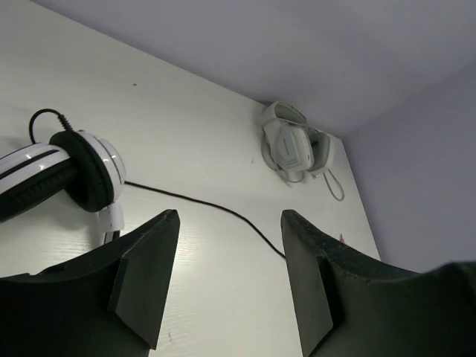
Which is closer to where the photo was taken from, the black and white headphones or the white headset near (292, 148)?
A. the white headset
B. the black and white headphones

B

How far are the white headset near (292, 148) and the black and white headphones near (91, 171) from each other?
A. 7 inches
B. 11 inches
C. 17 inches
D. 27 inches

C

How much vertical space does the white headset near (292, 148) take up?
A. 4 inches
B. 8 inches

A

